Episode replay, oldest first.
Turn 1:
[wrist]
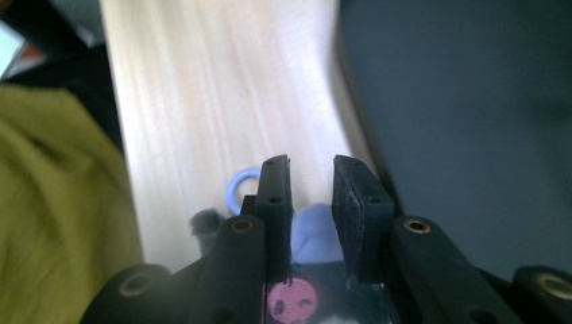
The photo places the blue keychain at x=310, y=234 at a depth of one hundred fifty-five millimetres.
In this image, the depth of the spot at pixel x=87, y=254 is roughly one hundred ninety-eight millimetres.
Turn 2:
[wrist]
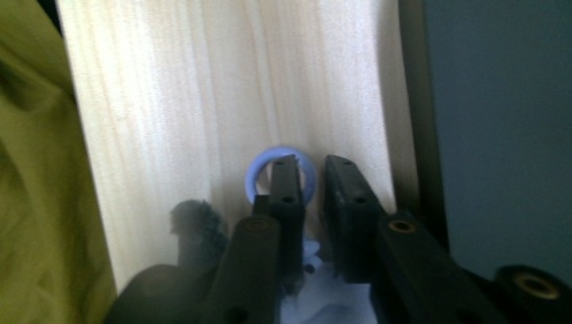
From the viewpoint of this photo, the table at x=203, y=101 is one hundred twenty millimetres away.
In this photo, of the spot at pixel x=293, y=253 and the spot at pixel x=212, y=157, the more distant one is the spot at pixel x=212, y=157.
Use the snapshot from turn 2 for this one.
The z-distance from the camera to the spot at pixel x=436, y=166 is one hundred seven millimetres.
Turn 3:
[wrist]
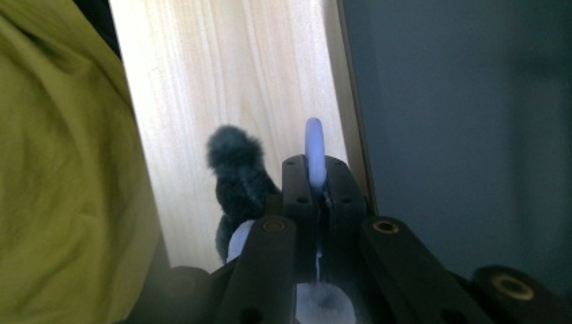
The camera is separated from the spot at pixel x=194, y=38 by one hundred seventy-seven millimetres.
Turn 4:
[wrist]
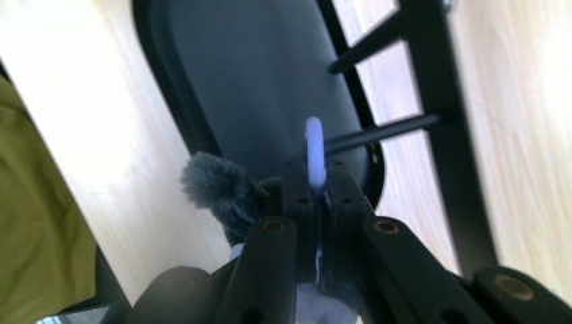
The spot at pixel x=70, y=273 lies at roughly three hundred sixty-four millimetres from the camera.
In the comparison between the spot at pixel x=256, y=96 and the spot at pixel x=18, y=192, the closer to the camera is the spot at pixel x=256, y=96.
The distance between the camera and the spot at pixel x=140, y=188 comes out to two hundred eighty-six millimetres.
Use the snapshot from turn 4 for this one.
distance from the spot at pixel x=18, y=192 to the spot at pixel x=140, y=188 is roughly one hundred sixty-one millimetres
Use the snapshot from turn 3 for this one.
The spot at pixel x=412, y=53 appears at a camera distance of one hundred sixty-eight millimetres.
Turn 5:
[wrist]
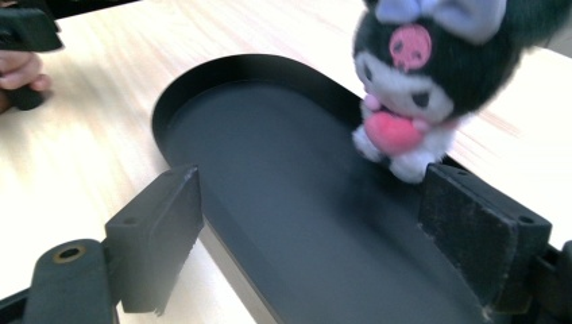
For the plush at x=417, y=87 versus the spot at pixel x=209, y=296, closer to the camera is the plush at x=417, y=87.
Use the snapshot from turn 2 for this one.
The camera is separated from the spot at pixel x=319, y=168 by one hundred five millimetres.
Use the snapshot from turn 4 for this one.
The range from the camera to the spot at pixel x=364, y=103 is two hundred sixty-six millimetres.
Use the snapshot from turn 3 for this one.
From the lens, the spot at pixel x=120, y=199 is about two hundred forty-four millimetres away.
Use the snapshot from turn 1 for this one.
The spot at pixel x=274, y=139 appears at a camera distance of one hundred sixty-nine millimetres.
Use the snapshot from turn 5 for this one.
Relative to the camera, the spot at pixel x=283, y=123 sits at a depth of two hundred sixty-four millimetres.
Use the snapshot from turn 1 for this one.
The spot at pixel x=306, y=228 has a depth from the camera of one hundred fifty-six millimetres.
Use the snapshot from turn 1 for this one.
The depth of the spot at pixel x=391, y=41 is one hundred seventy millimetres.
